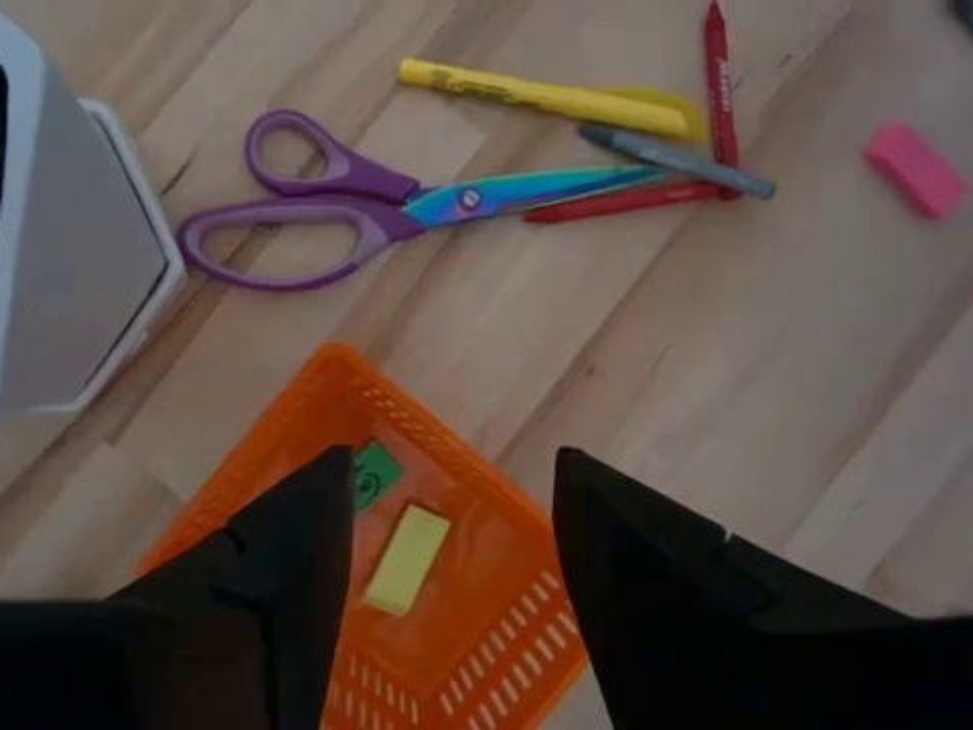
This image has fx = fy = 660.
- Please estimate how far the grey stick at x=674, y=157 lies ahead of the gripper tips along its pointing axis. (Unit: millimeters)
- approx. 205 mm
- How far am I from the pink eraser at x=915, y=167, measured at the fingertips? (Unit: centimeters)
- approx. 32.2 cm
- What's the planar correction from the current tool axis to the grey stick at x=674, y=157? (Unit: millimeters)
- right by 107 mm, up by 46 mm
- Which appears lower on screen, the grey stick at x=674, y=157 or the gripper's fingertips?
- the gripper's fingertips
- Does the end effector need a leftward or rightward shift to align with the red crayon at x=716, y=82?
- right
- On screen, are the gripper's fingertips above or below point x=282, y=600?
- above
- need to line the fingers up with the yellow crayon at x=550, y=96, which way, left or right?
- right
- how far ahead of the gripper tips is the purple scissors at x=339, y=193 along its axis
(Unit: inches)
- approx. 7.5 in
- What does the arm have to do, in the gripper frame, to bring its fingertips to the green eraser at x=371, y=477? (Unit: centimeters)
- left by 2.4 cm, down by 8.3 cm, forward by 15.2 cm
